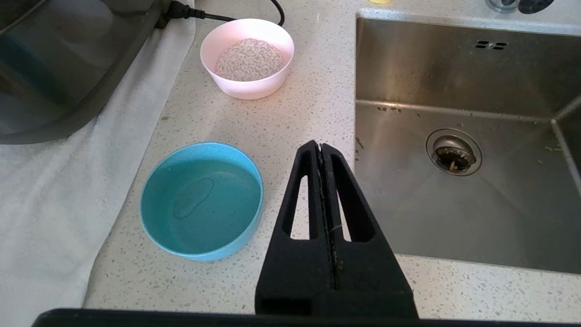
the spot at (516, 170) or the blue bowl seen at (202, 199) in front: blue bowl seen at (202, 199)
extra depth of the spot at (438, 67) over the spot at (72, 209) (millimeters): 168
the steel sink seen at (458, 136) depth estimate (millimeters): 518
far object the spot at (192, 111) vs the spot at (77, 244): spot at (192, 111)
the spot at (215, 303) z distance from camera (millimeters): 281
the spot at (134, 299) depth from viewpoint (millimeters): 284
